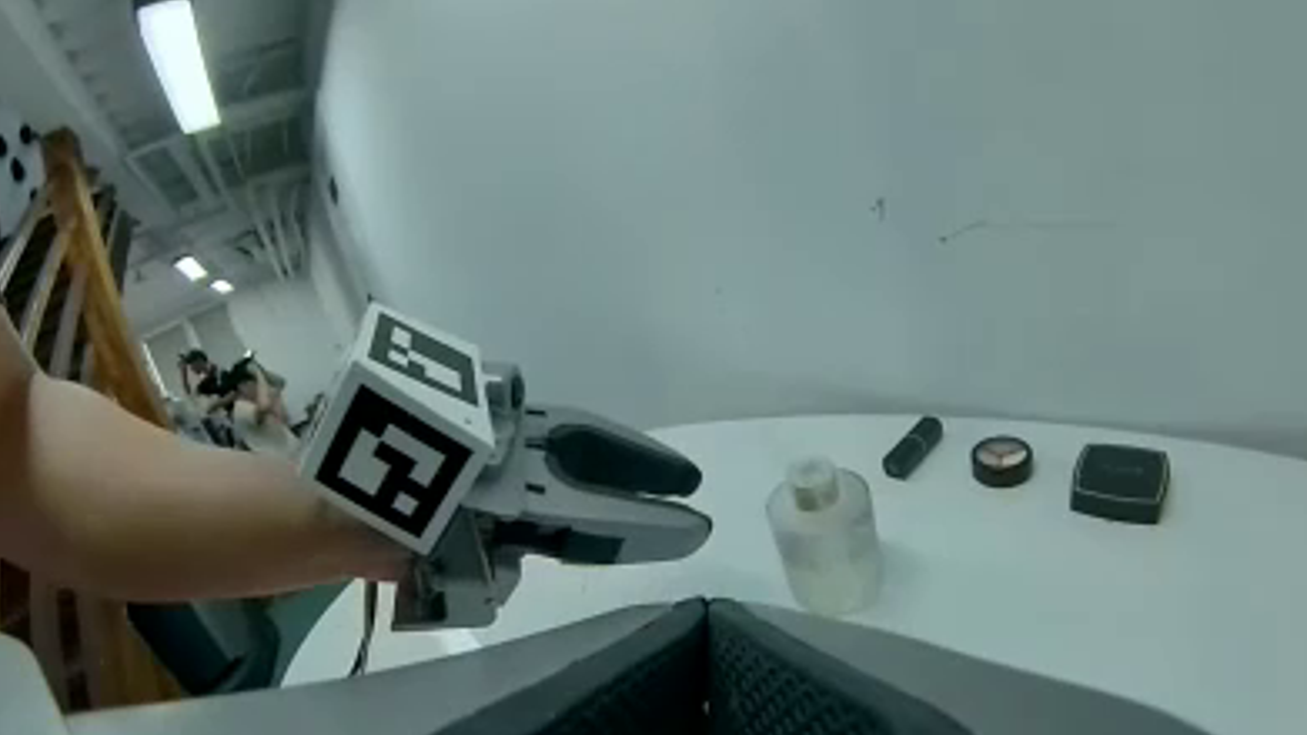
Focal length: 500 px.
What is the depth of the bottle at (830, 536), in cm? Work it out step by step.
Real size ~ 6.3 cm
Endpoints: (776, 547), (874, 529)
Size in the image = sqrt((874 - 776)**2 + (547 - 529)**2) = 100 px
Distance = focal length * real size / size in the image = 500 * 6.3 / 100 = 31.5 cm
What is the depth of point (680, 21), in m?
0.498
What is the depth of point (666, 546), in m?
0.244
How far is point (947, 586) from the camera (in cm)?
29.9
